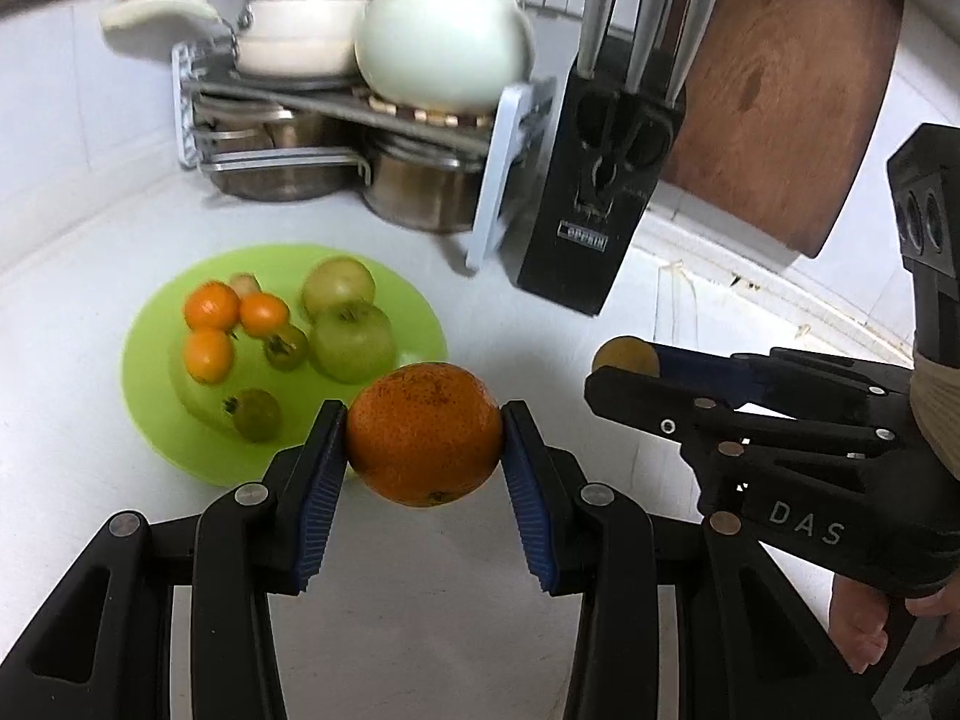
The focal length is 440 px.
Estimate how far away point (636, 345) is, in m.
0.153
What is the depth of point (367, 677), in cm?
14.6
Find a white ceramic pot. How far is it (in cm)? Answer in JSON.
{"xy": [442, 32], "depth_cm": 28.1}
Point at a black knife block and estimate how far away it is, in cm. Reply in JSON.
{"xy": [614, 140], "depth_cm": 27.5}
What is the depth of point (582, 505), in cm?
7.3
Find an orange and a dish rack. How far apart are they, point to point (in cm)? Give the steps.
Orange: pixel (422, 438), depth ≈ 9.8 cm
Dish rack: pixel (202, 65), depth ≈ 42.0 cm
Offset in the image plane ≈ 40.1 cm
Depth offset = 42.0 - 9.8 = 32.2 cm
Straight-line distance = √(offset in the image plane² + depth offset²) = √(40.1² + 32.2²) = 51.4 cm
